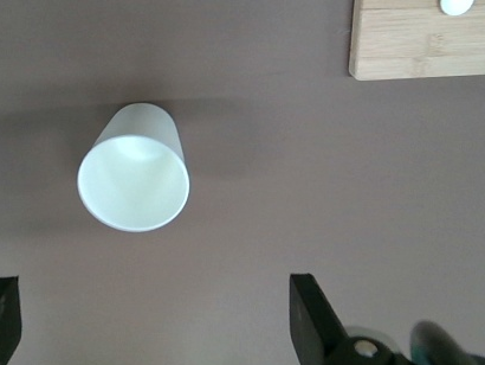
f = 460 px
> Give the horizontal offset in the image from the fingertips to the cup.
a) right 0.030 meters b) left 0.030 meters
b) left 0.030 meters
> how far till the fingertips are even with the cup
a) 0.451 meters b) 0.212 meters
b) 0.212 meters
